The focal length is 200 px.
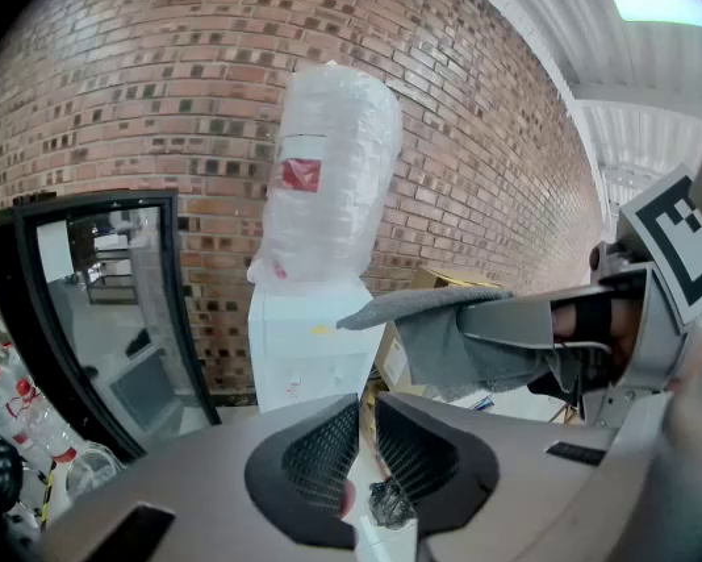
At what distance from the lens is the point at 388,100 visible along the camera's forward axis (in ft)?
0.993

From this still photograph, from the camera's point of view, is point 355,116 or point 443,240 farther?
point 443,240

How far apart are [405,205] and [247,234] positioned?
0.564 meters

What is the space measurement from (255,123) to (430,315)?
72.4 centimetres

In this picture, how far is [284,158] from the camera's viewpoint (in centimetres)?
32.4

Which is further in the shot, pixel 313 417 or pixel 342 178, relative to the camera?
pixel 342 178

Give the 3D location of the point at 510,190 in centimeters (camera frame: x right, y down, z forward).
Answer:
(90.0, -53.2, 87.3)

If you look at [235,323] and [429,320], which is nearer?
[429,320]

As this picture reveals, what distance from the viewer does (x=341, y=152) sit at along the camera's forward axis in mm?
317

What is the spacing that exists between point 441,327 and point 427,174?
2.436 feet

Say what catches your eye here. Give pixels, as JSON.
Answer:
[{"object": "cloth", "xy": [448, 337]}]

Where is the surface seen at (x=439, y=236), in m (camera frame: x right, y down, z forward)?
(0.393, -0.203, 0.821)

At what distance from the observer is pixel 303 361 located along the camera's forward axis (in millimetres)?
369

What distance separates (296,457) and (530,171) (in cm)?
157.7

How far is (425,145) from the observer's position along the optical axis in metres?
0.647

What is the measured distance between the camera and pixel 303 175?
1.073 ft

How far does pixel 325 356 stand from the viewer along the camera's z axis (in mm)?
372

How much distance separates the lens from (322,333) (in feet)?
1.229
